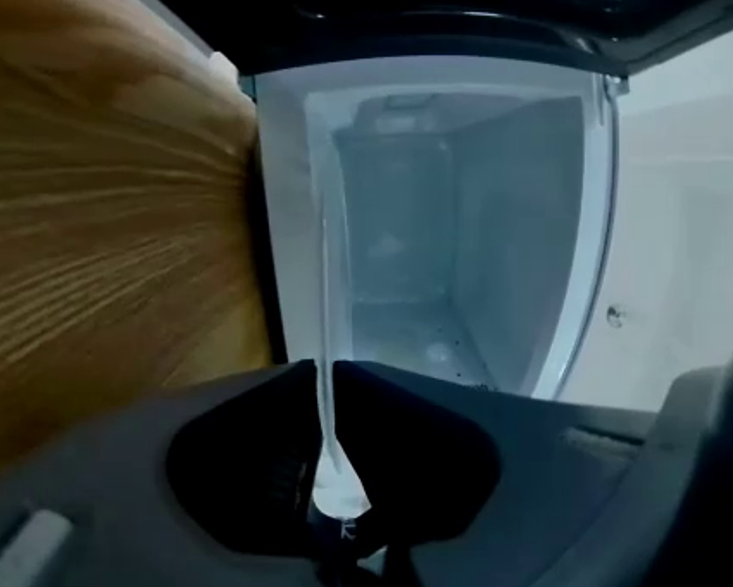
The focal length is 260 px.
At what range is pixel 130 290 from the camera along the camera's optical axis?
63mm

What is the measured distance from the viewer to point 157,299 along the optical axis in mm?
77

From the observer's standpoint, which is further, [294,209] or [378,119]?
[378,119]

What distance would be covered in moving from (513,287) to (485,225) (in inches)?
3.52

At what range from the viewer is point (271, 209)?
0.134 m

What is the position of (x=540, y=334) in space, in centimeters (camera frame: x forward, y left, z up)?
(20.7, -14.5, -3.8)

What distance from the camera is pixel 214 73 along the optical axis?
0.083 m

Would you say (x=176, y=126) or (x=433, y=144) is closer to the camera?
(x=176, y=126)

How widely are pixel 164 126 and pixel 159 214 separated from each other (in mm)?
34

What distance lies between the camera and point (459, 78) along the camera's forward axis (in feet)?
0.335

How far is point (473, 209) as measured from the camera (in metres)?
0.326

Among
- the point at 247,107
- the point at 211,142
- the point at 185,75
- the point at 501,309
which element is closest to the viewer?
the point at 185,75

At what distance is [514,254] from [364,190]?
0.225 m

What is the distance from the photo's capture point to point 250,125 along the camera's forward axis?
5.08 inches

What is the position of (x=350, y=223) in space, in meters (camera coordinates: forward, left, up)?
(0.389, 0.023, 0.107)

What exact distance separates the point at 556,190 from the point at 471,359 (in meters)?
0.235

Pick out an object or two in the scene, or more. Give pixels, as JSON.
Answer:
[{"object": "wooden table", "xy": [12, 230]}, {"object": "turntable plate", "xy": [330, 282]}]

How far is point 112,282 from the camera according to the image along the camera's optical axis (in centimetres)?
5.6
